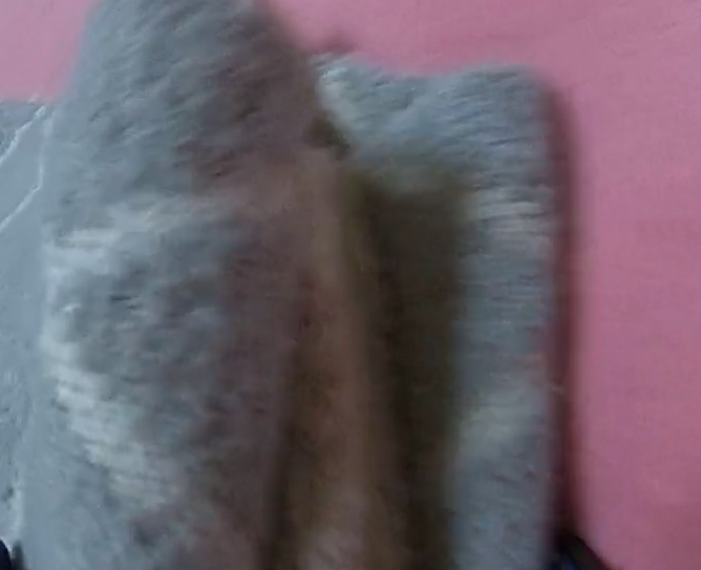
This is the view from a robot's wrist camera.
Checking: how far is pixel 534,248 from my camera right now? 85 millimeters
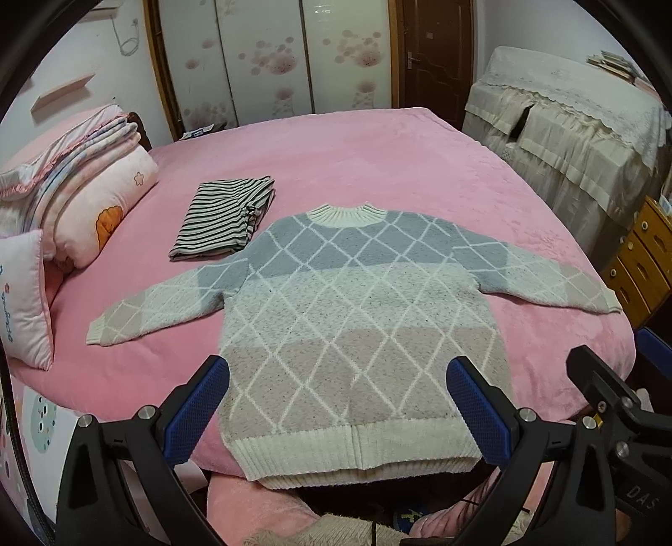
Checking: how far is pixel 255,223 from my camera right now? 586 millimeters
